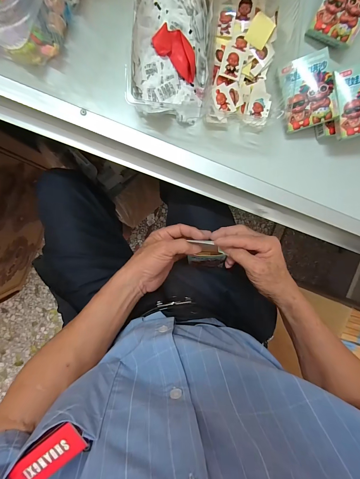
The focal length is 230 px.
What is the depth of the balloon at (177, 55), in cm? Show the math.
Opposite edges: (154, 33), (195, 74)
Physical size ≈ 7.3 cm
Apparent size = sqrt((195 - 154)^2 + (74 - 33)^2) = 58 px
Distance = focal length * physical size / apparent size = 230 * 7.3 / 58 = 28.9 cm
